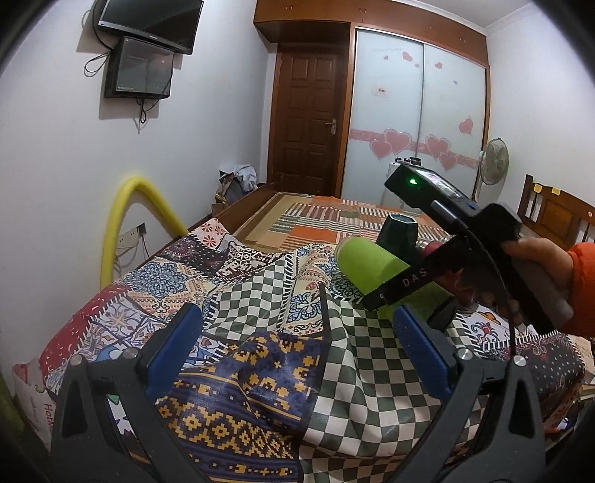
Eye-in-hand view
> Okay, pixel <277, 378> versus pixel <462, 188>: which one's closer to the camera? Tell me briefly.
Depth-wise, of pixel <277, 378> and pixel <462, 188>, the nearer is pixel <277, 378>.
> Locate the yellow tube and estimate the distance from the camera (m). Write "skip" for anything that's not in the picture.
<113, 221>, 0.78m
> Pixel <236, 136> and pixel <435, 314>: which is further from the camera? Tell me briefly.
Of pixel <236, 136> and pixel <435, 314>, the one with the larger depth is pixel <236, 136>.
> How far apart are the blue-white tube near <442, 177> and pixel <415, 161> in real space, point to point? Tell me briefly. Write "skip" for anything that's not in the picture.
skip
